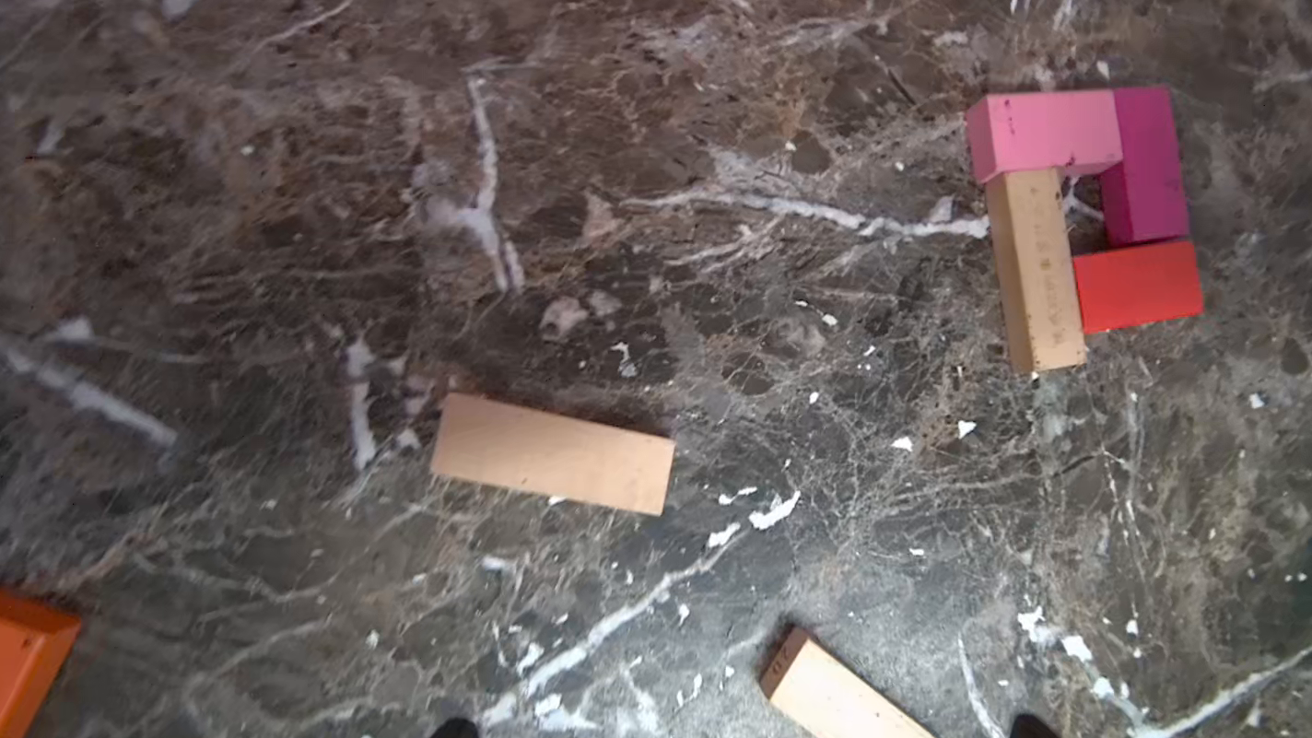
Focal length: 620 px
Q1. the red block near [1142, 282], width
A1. I'd say 30mm.

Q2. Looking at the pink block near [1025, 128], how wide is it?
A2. Looks like 29mm.

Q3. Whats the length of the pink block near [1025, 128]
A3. 65mm, roughly.

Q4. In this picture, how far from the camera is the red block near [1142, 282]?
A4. 257mm.

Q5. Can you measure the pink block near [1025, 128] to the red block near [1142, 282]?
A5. Somewhere around 78mm.

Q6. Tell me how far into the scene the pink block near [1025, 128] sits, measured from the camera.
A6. I'd say 248mm.

